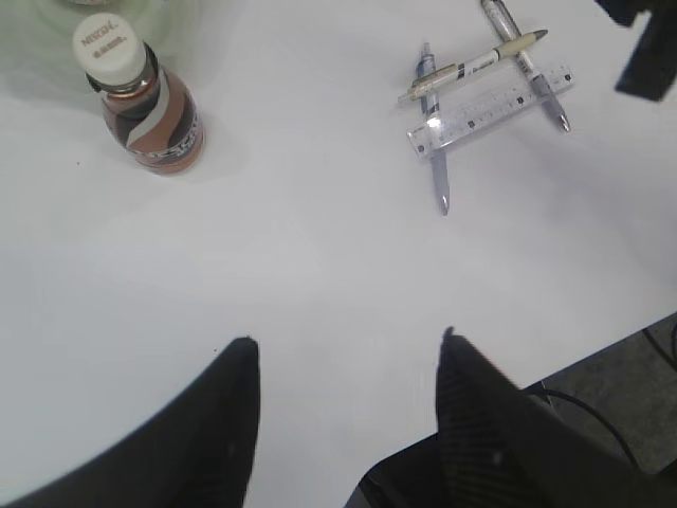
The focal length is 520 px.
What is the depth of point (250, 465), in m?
0.111
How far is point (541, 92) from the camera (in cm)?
45.3
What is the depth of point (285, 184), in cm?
42.6
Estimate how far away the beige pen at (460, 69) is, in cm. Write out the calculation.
Real size ≈ 14.1 cm
Opposite edges: (399, 97), (545, 31)
Size in pixels = √((545 - 399)² + (97 - 31)²) = 160 px
Depth = focal length · real size / size in pixels = 520 · 14.1 / 160 = 45.8 cm
